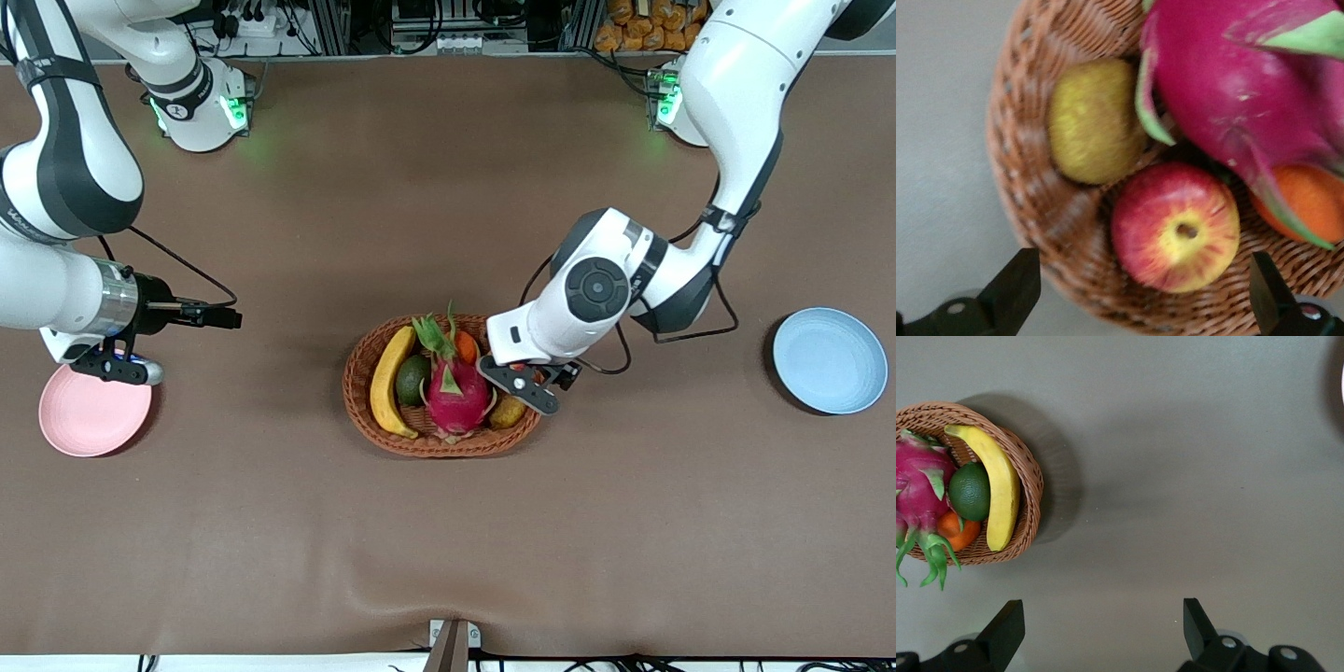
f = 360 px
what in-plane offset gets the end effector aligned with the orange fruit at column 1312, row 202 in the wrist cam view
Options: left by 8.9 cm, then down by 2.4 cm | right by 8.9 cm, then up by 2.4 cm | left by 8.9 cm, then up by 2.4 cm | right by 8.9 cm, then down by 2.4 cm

right by 8.9 cm, then up by 2.4 cm

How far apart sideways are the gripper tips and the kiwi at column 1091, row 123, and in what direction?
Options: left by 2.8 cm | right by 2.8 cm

left by 2.8 cm

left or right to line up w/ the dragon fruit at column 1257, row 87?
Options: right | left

right

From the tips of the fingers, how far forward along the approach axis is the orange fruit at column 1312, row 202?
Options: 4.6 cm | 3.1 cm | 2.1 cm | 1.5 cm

3.1 cm

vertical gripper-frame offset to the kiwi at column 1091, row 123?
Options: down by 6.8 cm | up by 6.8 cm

up by 6.8 cm

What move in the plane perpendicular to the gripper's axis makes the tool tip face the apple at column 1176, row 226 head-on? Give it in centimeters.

Right by 1.5 cm, then up by 1.4 cm

